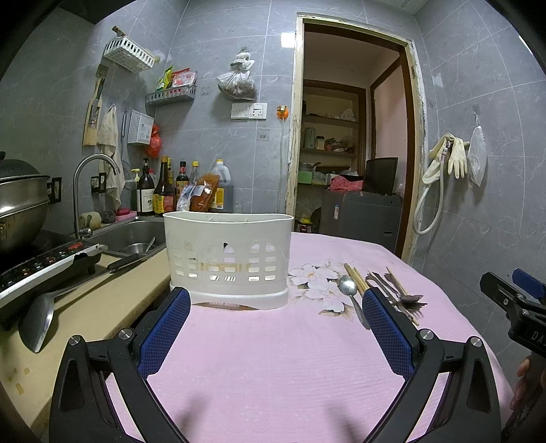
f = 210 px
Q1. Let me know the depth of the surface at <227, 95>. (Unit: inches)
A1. The camera is 32.9 inches from the surface at <227, 95>.

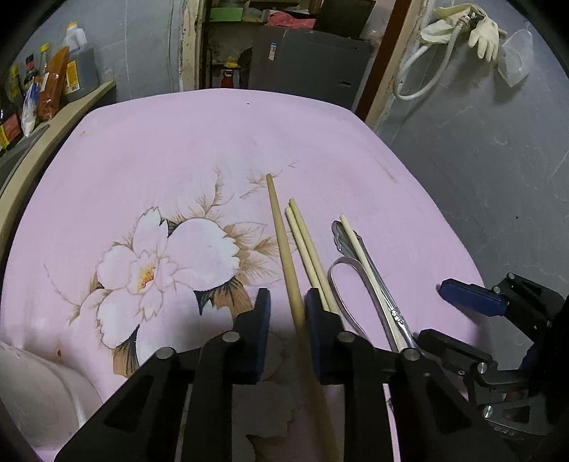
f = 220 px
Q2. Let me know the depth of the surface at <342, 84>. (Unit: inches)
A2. The camera is 35.7 inches from the surface at <342, 84>.

